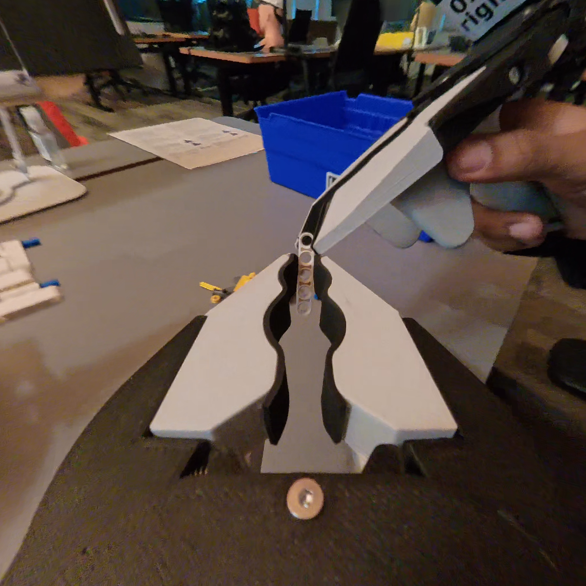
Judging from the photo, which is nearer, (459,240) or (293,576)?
(293,576)

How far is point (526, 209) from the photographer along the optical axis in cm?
16.4

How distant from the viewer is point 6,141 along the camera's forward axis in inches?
106.39

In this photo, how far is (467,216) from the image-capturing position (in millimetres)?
143

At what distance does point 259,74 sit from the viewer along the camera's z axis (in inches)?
91.67

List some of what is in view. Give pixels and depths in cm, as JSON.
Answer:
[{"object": "paper sheet", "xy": [188, 139], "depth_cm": 64.8}, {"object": "grey table", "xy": [140, 236], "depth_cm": 37.3}, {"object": "blue bin", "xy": [313, 139], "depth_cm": 37.5}]

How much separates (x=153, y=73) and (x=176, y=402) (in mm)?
5694

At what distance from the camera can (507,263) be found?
32.7 cm

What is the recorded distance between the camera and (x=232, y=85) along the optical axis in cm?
245.4

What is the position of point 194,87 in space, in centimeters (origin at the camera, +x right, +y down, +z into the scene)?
(-144.4, -308.0, 468.9)

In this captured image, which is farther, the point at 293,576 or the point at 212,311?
the point at 212,311

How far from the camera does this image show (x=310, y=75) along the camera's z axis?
2101mm

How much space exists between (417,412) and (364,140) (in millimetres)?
323

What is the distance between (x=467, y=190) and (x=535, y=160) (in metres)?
0.028

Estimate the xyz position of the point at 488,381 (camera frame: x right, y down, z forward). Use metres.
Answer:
(0.179, 0.081, 0.275)

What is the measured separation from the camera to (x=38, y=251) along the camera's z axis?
35.2 cm

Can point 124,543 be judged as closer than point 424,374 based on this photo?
Yes

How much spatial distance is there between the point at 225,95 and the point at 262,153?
2.154m
